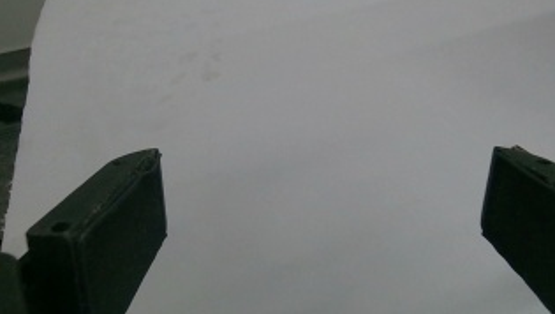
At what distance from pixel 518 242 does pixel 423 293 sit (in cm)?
8.0

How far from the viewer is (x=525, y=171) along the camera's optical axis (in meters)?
0.082

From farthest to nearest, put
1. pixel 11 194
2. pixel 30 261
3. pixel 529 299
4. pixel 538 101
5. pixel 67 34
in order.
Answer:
pixel 67 34 > pixel 538 101 > pixel 11 194 > pixel 529 299 > pixel 30 261

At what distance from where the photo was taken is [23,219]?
0.191 metres

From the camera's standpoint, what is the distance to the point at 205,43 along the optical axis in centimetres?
28.9

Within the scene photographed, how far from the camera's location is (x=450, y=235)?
0.174 meters

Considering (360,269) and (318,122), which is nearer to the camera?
(360,269)

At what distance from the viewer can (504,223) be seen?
9.0cm

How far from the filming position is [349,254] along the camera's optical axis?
0.559 feet

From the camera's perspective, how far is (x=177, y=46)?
0.288m

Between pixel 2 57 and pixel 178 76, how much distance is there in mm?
1327

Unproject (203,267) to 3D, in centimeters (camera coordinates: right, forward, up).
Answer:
(-3.2, 17.0, -4.8)

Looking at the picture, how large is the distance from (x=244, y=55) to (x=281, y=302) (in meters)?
0.180

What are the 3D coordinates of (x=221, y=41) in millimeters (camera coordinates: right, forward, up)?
(-43, 289, 89)

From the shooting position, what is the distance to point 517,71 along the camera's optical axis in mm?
251

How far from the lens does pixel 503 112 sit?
0.740 ft

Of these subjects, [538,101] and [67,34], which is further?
[67,34]

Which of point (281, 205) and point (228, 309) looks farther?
point (281, 205)

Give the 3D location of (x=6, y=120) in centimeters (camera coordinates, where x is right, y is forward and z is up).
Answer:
(-80.4, 112.5, 10.8)

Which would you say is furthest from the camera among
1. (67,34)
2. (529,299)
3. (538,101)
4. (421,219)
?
(67,34)

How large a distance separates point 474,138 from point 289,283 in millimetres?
133

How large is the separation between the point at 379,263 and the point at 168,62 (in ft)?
0.657

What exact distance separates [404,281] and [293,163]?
80mm
